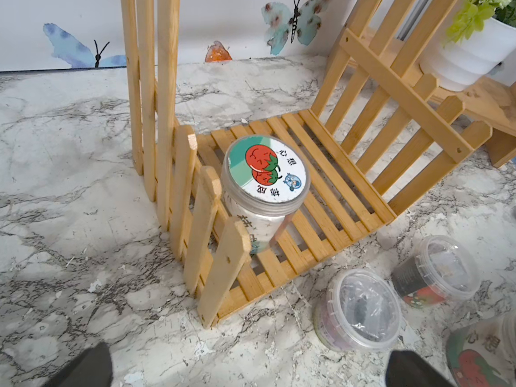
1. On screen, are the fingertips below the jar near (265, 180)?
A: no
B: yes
B: yes
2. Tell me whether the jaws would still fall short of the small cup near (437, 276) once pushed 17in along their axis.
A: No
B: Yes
A: No
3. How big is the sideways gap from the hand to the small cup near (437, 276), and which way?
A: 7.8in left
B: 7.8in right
B: 7.8in right
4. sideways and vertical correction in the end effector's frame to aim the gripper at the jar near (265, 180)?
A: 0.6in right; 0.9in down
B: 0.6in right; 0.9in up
A: 0.6in right; 0.9in down
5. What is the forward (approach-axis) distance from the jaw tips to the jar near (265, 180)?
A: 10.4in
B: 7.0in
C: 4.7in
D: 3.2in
B: 7.0in
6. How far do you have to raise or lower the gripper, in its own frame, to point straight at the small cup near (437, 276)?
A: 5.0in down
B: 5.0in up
A: 5.0in down
